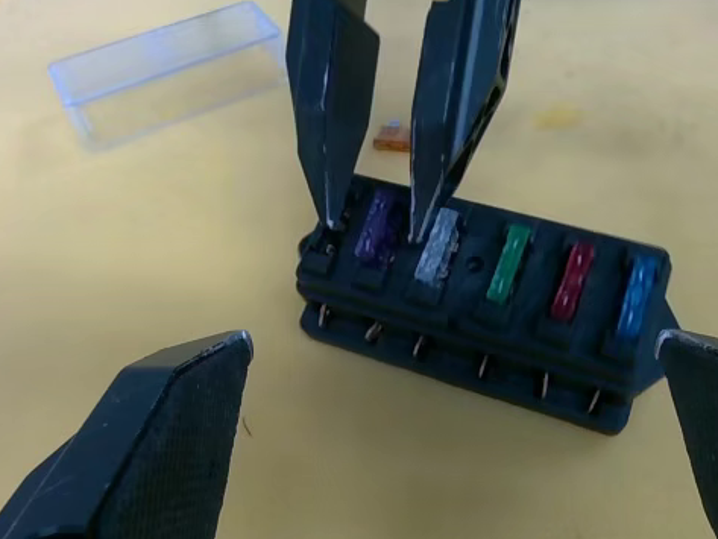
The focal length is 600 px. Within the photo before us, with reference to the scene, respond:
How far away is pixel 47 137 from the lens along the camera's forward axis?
0.272 meters

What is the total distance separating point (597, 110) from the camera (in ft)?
0.805

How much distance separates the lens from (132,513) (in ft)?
0.204

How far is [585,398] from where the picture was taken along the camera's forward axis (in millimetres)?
153

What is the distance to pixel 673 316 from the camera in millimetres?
174

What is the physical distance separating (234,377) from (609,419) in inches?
4.05

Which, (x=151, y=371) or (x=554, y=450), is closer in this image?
(x=151, y=371)

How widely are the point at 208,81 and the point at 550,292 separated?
19.2 cm

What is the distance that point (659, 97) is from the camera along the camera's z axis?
9.73 inches

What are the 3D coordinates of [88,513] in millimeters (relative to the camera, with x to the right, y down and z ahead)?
(-25, 23, 57)

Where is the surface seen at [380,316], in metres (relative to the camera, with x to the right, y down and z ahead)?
(0.006, 0.013, 0.163)

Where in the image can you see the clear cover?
[163, 69]

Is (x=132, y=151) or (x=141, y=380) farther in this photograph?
(x=132, y=151)

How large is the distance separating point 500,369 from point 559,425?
0.022 meters

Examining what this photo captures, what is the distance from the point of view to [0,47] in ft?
1.086

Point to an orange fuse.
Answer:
(392, 134)

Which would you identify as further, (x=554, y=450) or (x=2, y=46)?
(x=2, y=46)

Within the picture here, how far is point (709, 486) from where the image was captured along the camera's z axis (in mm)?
81

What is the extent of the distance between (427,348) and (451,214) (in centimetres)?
3.8
